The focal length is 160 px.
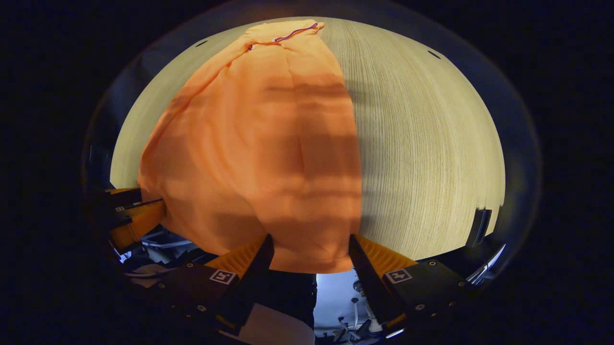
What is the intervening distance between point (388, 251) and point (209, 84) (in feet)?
1.015

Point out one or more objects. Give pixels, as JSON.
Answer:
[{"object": "collar", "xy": [288, 33]}]

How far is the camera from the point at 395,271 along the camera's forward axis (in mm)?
65

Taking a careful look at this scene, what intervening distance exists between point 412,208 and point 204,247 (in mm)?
252

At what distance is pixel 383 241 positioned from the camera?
0.142 meters

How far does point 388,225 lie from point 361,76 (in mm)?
215

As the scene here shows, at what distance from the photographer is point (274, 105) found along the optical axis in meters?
0.146

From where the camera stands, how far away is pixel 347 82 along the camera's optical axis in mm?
157

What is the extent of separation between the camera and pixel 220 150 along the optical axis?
0.143 meters

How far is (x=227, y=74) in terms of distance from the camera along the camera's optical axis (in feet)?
0.494

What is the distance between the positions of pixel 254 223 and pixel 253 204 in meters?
0.022

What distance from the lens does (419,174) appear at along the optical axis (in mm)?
141

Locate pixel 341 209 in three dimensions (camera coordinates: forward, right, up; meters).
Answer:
(0.137, 0.031, -0.034)

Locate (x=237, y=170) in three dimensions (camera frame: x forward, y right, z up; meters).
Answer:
(0.141, -0.069, 0.006)

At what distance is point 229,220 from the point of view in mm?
142
